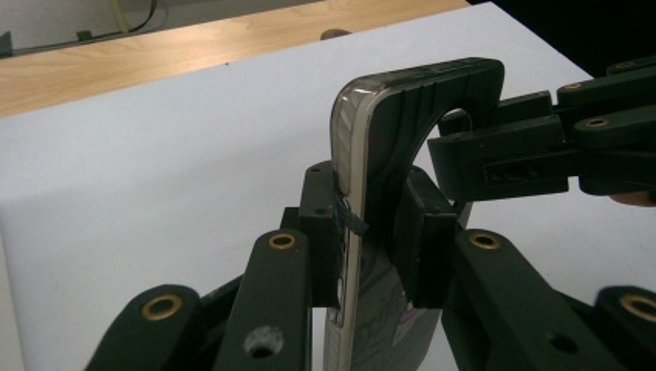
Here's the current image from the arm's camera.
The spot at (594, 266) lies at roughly 26.1 cm from the camera.
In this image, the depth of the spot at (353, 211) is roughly 8.5 cm.
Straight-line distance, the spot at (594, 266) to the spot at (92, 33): 170.3 cm.
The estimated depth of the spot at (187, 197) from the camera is 24.4 cm.
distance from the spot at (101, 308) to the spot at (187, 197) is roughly 8.6 cm
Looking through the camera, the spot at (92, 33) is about 132.5 cm away.
